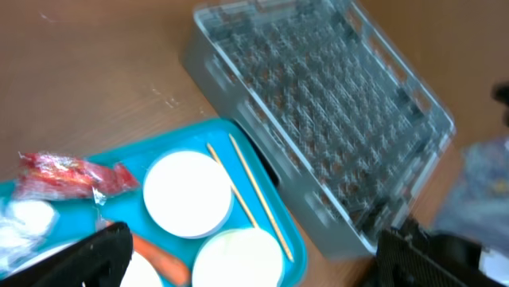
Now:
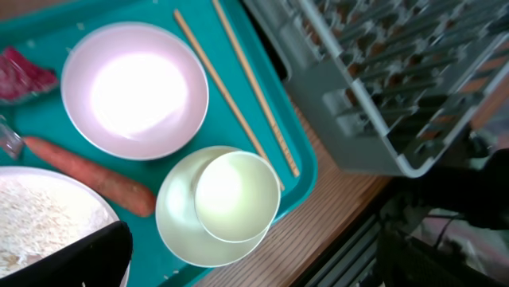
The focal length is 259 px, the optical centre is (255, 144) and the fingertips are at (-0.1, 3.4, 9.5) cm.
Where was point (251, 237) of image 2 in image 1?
out of view
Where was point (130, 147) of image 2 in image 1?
[177, 228]
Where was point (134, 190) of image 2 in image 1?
[175, 262]
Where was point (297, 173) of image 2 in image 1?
[291, 256]
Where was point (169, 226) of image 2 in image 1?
out of view
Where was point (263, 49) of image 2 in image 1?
[263, 167]
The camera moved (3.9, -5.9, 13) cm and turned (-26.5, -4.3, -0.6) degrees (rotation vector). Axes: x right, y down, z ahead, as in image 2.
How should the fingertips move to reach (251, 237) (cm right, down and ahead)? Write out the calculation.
In image 1: out of view, so can't triangulate
Depth by eye ≈ 22.6 cm
Right of the camera = (x − centre x) × depth ÷ focal length = (251 − 255) × 22.6 ÷ 259 = -0.3 cm
Down from the camera = (y − centre y) × depth ÷ focal length = (237 − 144) × 22.6 ÷ 259 = 8.1 cm
From the fingertips = (right, down, depth) − fingertips = (-0.3, 8.1, 22.6) − (-0.1, 3.4, 9.5) = (-0.2, 4.7, 13.1) cm
If I closed now, would that point be between the fingertips? no
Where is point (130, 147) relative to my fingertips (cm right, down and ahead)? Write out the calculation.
In image 1: (177, 228)
Lens distortion: small
Without the rotation = (177, 228) rotated by (26.5, 4.3, 0.6) degrees = (200, 104)
Disparity in x = 200 − 130 = 70 px
Pixels from centre = 200 − 255 = -55 px
Depth = (focal length × move right − pixels from centre × move ahead) ÷ disparity = (259 × 3.9 − (-55) × 13) ÷ 70 = (1010.1 − (-715)) ÷ 70 = 1725.1 ÷ 70 = 24.6 cm
Right of the camera = (x − centre x) × depth ÷ focal length = (130 − 255) × 24.6 ÷ 259 = -11.9 cm
Down from the camera = (y − centre y) × depth ÷ focal length = (147 − 144) × 24.6 ÷ 259 = 0.3 cm
From the fingertips = (right, down, depth) − fingertips = (-11.9, 0.3, 24.6) − (-0.1, 3.4, 9.5) = (-11.8, -3.1, 15.1) cm
If I closed now, would that point be between the fingertips? no
